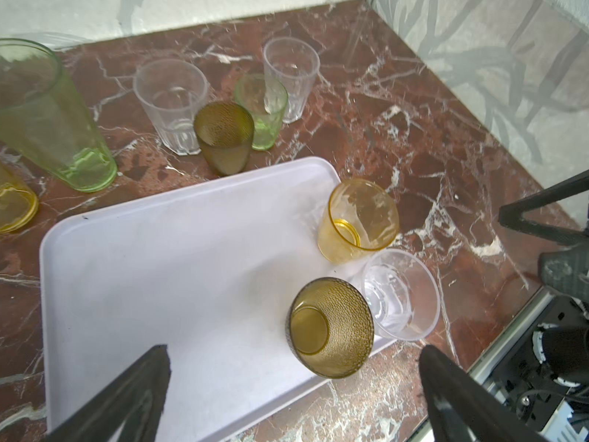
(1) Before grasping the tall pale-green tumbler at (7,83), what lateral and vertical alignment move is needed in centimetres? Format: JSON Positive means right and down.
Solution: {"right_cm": -27.6, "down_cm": -8.9}
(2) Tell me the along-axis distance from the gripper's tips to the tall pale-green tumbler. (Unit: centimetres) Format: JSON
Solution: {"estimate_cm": 20.5}
